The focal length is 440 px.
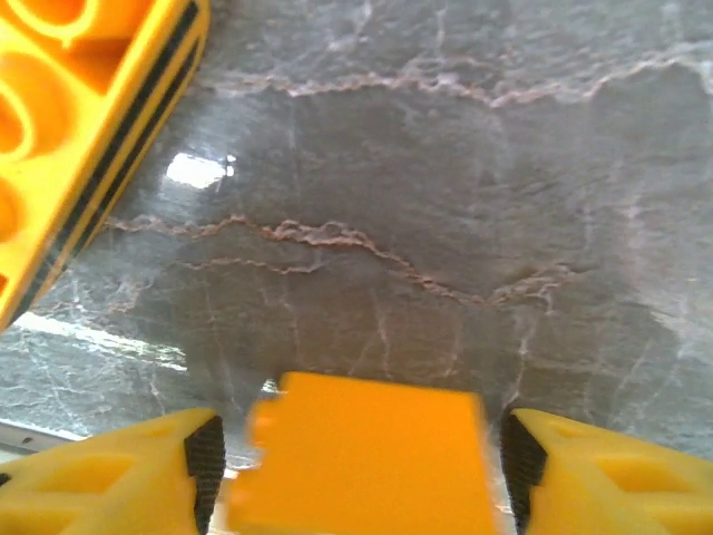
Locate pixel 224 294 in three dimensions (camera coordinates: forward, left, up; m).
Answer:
(0.081, 0.025, -0.006)

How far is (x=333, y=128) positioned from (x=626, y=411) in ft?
0.26

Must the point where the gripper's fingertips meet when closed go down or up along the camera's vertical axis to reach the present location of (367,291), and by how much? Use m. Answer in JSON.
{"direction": "up", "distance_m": 0.030}

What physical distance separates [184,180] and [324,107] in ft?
0.09

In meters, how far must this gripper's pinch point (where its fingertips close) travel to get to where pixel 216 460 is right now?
0.03

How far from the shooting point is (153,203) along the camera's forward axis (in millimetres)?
73

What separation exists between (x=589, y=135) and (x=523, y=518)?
0.08m

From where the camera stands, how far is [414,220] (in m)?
0.07

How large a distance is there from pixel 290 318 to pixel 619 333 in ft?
0.20

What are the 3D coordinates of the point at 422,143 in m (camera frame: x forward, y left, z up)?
(0.066, -0.009, 0.018)

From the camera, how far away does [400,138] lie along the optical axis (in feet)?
0.21

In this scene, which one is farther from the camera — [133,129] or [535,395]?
[535,395]

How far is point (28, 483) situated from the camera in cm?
6.3

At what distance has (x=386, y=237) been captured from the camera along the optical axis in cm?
7.3

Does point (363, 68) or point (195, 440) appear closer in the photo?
point (363, 68)

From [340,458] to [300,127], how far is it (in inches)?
2.09

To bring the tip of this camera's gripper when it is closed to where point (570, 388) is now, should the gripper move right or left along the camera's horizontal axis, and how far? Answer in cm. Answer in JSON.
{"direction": "right", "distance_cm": 4.1}

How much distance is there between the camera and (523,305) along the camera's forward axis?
78mm

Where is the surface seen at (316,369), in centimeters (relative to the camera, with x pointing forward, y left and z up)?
(8.8, 0.9, -2.1)

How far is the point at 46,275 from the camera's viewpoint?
0.07 m

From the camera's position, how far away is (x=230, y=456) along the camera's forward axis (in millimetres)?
103

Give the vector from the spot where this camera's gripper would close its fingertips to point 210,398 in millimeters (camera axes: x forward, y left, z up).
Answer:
(1, 33, 6)

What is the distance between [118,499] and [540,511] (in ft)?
0.24

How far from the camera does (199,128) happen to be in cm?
6.7

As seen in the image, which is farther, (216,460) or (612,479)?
(216,460)
